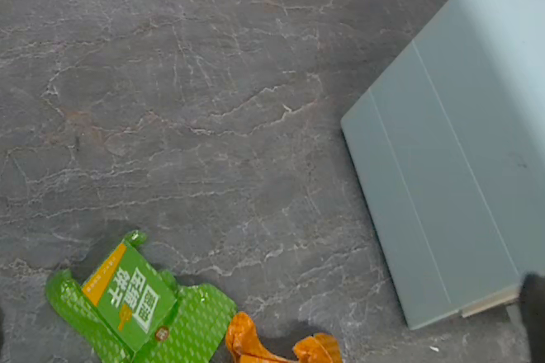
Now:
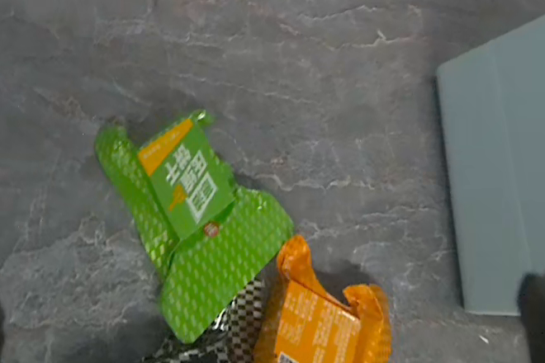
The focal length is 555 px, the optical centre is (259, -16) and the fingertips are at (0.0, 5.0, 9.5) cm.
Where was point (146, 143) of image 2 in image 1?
[89, 276]
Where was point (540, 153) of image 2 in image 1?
[422, 173]
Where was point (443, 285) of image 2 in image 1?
[387, 313]
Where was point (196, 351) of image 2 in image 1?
out of view
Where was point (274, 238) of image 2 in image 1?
[220, 322]
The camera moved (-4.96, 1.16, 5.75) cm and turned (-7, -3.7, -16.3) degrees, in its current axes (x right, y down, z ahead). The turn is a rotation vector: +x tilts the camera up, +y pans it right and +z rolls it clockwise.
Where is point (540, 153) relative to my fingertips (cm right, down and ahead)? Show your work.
Same point in image 1: (422, 173)
Lens distortion: small
Corrected for the turn = (422, 173) rotated by (7, 3.7, 16.3) degrees = (405, 145)
Shift in x = 405 - 540 = -135 px
Pixels from centre = 405 - 259 = 146 px
Depth = (focal length * move right - pixels from centre * move ahead) / shift = (555 * (-4.96) - 146 * 5.75) / (-135) = (-2752.8 - 839.5) / (-135) = -3592.3 / (-135) = 26.6 cm
Right of the camera ≈ 13.5 cm
Down from the camera ≈ 7.6 cm
Offset = (right, down, depth) - fingertips = (13.5, 7.6, 26.6) - (0.0, 5.0, 9.5) = (13.5, 2.6, 17.1) cm
Between the fingers? no
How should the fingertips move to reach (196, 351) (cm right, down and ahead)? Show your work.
Same point in image 1: out of view, so can't triangulate
Depth ≈ 22.1 cm
Right of the camera ≈ -2.5 cm
Down from the camera ≈ 13.7 cm
Offset = (right, down, depth) - fingertips = (-2.5, 13.7, 22.1) - (0.0, 5.0, 9.5) = (-2.5, 8.7, 12.6) cm
Between the fingers? no
